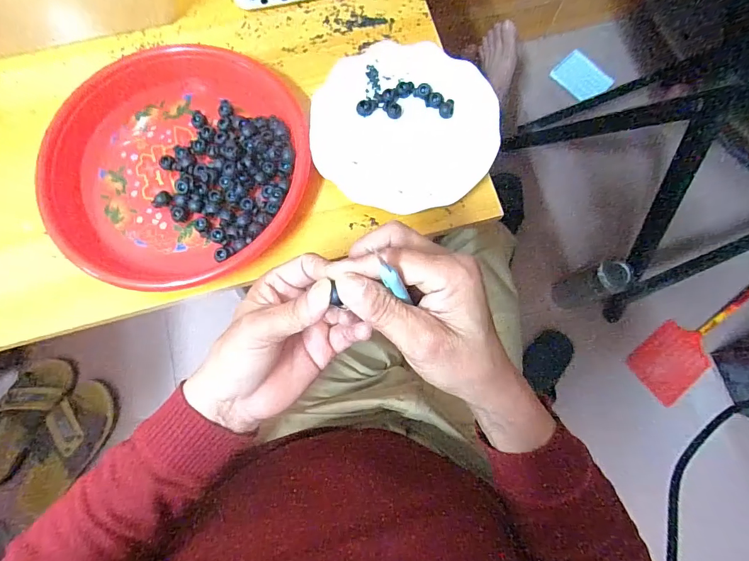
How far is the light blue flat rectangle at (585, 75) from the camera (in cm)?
95.6
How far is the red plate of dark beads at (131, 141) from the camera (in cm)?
38.6
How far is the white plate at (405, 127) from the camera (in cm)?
39.4
